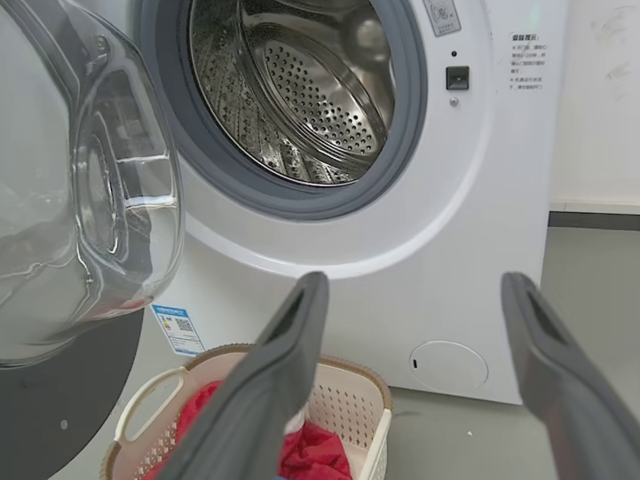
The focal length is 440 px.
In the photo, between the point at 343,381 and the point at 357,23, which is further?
the point at 357,23

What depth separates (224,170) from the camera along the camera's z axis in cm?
60.6

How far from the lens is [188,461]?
68 mm

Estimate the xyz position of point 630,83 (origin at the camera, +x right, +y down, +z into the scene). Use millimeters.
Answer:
(632, -326, 805)

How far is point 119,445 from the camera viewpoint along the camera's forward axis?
1.736 ft

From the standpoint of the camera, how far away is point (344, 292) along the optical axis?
59.2 centimetres

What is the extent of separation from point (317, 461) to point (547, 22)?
1.826 ft

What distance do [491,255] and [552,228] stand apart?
25.86 inches

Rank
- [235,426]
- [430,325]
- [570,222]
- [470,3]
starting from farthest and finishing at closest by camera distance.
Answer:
[570,222], [430,325], [470,3], [235,426]

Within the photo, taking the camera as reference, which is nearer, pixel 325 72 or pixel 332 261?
pixel 332 261

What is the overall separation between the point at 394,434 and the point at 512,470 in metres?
0.174

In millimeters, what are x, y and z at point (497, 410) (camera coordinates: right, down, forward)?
(266, 260, 619)

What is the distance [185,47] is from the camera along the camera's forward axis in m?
0.586

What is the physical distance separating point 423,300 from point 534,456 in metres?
0.272

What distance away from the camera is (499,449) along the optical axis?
0.567m

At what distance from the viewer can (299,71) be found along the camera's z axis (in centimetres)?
85.9

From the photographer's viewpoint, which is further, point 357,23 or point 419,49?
point 357,23

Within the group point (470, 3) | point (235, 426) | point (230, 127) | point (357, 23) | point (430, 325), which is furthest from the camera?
point (357, 23)

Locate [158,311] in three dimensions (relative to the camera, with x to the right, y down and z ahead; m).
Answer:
(-0.261, 0.119, 0.778)

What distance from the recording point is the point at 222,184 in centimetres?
60.7

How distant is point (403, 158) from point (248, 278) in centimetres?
29.4

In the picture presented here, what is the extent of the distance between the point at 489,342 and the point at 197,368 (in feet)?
1.296

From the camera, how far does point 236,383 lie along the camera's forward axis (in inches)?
3.24
